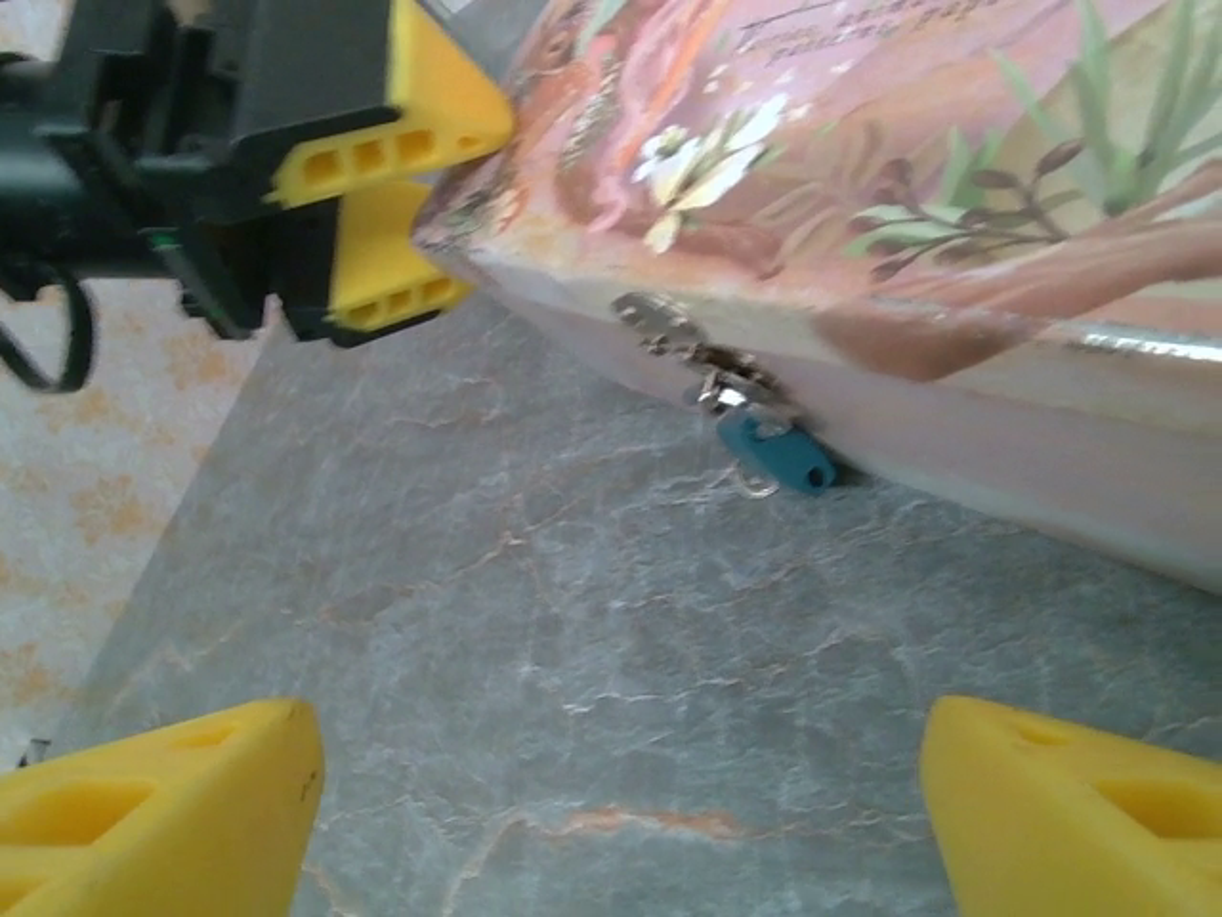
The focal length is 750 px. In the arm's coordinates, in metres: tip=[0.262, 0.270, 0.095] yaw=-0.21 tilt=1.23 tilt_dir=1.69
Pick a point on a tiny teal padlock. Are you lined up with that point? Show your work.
Tiny teal padlock: at (778, 457)
Where the gripper would land, going straight down: (903, 826)
Gap right in the picture: about -0.002 m
Gap up in the picture: about 0.074 m
Picture right, in the arm's axes = (cos(yaw), sin(yaw)) = (cos(-0.21), sin(-0.21)) = (0.978, -0.208)
Picture up, in the arm's axes = (-sin(yaw), cos(yaw)) = (0.208, 0.978)
Move = gap right * picture right + gap up * picture up = -0.002 * (0.978, -0.208) + 0.074 * (0.208, 0.978) = (0.013, 0.073) m
Goal = tip + move = (0.262, 0.270) + (0.013, 0.073) = (0.275, 0.343) m
Distance to move = sqrt(0.013^2 + 0.073^2) = 0.074 m
Lined up (within 0.02 m)? 0.074 >= 0.02, so no
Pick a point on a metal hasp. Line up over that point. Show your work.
Metal hasp: at (669, 331)
Where the gripper would land, going straight down: (903, 826)
Gap right in the picture: about 0.008 m (measured in the arm's xy plane; from this camera angle, the point appears left of the landing spot)
Gap up in the picture: about 0.070 m
Picture right, in the arm's axes = (cos(yaw), sin(yaw)) = (cos(-0.21), sin(-0.21)) = (0.978, -0.208)
Picture up, in the arm's axes = (-sin(yaw), cos(yaw)) = (0.208, 0.978)
Move = gap right * picture right + gap up * picture up = 0.008 * (0.978, -0.208) + 0.070 * (0.208, 0.978) = (0.022, 0.067) m
Goal = tip + move = (0.262, 0.270) + (0.022, 0.067) = (0.284, 0.337) m
Distance to move = sqrt(0.022^2 + 0.067^2) = 0.071 m
Already lined up (within 0.02 m)? 0.071 >= 0.02, so no
